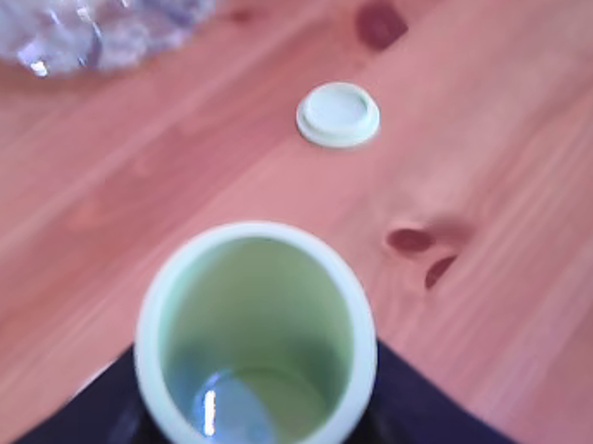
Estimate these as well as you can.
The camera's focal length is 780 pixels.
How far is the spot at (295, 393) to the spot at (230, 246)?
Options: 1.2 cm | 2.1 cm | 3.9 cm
3.9 cm
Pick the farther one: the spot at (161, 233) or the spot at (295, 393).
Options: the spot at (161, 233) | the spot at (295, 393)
the spot at (161, 233)
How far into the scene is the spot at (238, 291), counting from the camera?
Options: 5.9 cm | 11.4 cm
11.4 cm
